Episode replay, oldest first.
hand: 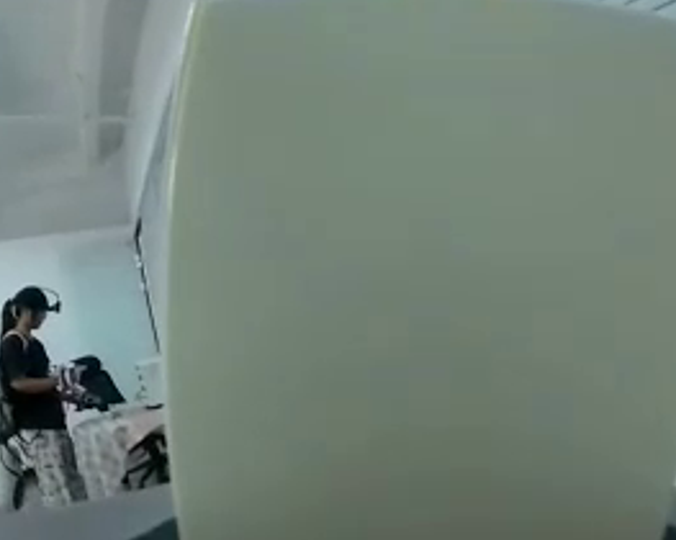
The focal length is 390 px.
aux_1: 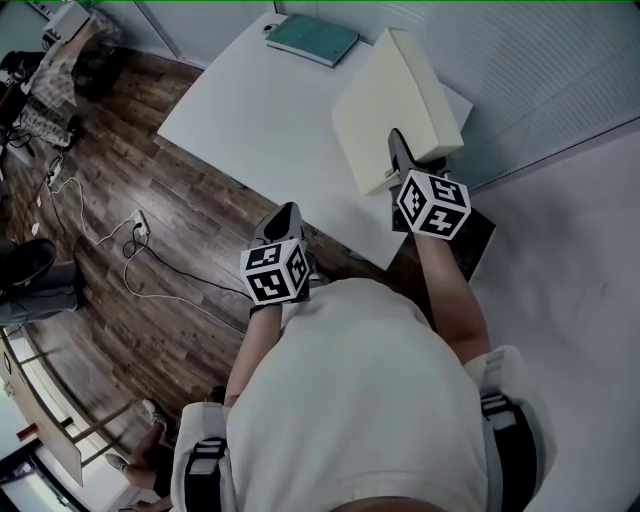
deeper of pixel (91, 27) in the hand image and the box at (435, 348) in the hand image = pixel (91, 27) in the hand image
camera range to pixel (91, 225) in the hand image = 4.1m
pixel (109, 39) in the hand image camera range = 2.9m
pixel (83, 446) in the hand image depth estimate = 1.8m
